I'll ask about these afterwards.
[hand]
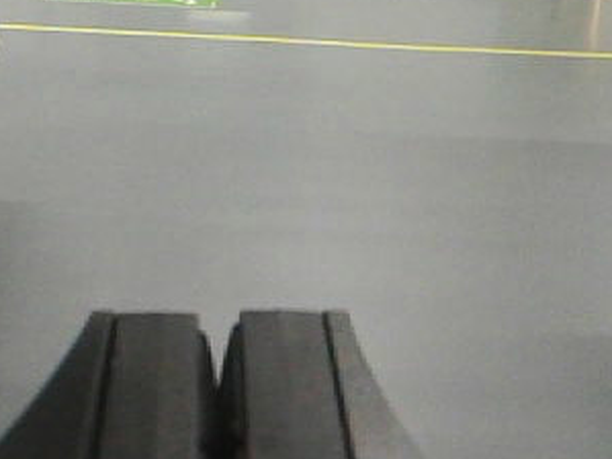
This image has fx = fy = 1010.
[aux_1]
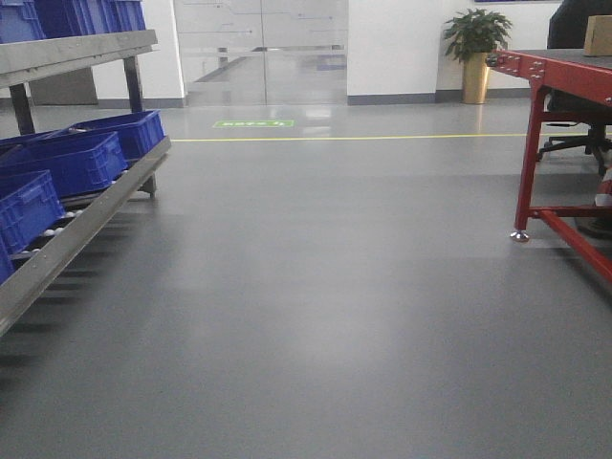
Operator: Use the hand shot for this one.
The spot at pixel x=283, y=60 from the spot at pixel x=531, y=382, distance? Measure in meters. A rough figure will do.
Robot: 1.9
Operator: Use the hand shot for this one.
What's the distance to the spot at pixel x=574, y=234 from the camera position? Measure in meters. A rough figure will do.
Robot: 2.4
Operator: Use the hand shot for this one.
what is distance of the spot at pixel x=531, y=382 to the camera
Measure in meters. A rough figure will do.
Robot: 1.9
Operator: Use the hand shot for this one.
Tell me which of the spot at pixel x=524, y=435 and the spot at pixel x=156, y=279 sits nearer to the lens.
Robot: spot at pixel x=524, y=435
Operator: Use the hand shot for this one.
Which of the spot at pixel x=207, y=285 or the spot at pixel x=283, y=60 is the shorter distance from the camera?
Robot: spot at pixel x=207, y=285
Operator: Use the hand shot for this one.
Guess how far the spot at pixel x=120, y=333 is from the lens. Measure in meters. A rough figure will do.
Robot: 0.1
